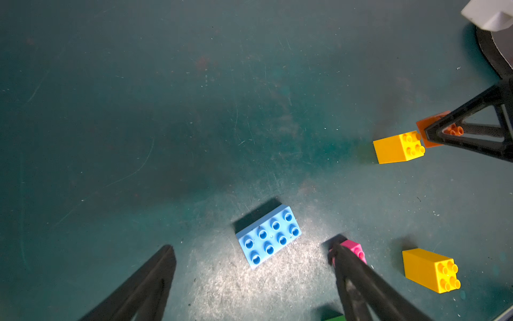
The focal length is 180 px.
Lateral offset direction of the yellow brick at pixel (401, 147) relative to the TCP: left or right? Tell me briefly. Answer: The yellow brick at pixel (401, 147)? right.
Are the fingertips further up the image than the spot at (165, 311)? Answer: Yep.
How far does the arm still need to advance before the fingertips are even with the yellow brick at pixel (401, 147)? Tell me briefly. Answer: Estimated 13.5 centimeters.
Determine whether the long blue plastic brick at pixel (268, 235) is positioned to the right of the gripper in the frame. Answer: yep
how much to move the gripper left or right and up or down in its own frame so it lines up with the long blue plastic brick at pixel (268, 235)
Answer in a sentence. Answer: Move the gripper 1.4 centimeters to the right and 5.9 centimeters down.
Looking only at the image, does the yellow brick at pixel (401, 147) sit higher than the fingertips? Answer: Yep.
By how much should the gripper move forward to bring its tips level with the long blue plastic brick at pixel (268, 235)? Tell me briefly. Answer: 6.4 centimeters from the fingertips.
